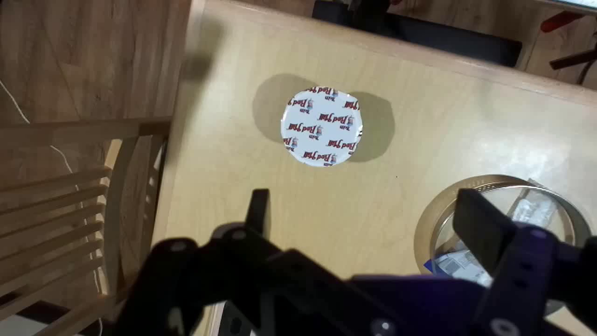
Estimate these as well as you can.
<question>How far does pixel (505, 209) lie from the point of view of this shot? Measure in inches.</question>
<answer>around 19.1 inches</answer>
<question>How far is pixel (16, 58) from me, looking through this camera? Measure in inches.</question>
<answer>around 53.0 inches</answer>
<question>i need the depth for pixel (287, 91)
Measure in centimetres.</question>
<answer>around 48.7 centimetres</answer>
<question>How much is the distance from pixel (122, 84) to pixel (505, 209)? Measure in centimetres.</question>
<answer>around 133.8 centimetres</answer>
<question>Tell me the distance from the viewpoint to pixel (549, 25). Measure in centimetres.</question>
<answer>around 107.0 centimetres</answer>
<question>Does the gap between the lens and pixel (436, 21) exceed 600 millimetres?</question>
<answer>yep</answer>
